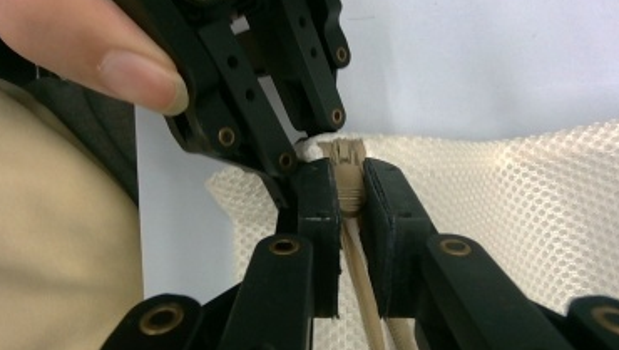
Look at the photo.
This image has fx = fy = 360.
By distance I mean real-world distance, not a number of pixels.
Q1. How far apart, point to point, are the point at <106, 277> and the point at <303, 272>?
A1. 19.8cm.

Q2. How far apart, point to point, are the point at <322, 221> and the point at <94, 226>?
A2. 19.8cm.

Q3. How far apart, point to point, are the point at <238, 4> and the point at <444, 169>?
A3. 11.1cm.

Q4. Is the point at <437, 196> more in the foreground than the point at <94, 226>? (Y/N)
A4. Y.

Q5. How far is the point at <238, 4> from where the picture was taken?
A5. 10.8cm.

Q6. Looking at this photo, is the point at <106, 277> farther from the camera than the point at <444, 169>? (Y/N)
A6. Y.

